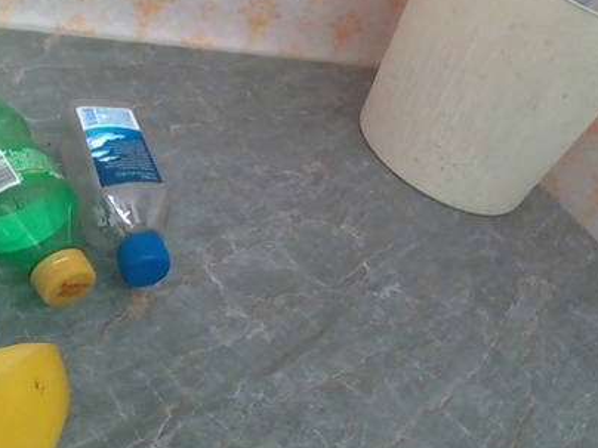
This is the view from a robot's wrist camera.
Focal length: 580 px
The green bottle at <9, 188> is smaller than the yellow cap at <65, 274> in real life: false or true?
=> false
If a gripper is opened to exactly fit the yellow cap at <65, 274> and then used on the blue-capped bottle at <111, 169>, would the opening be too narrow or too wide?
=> too narrow
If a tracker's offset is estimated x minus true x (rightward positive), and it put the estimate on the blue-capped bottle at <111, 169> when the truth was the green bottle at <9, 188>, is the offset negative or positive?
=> positive
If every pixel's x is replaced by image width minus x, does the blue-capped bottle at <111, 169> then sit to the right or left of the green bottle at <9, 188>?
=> left
